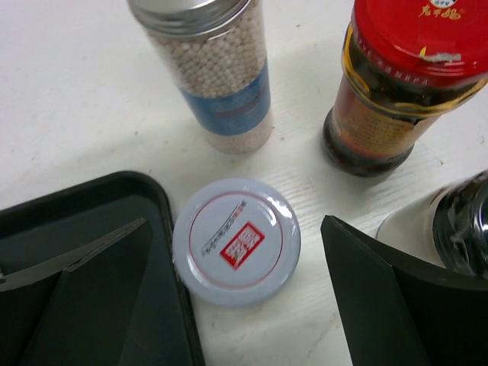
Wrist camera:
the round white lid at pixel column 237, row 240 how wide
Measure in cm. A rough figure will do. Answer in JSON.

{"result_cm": 6}

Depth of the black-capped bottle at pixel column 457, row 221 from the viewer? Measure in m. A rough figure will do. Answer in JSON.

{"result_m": 0.12}

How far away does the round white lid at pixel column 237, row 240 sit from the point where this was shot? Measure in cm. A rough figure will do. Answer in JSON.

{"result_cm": 14}

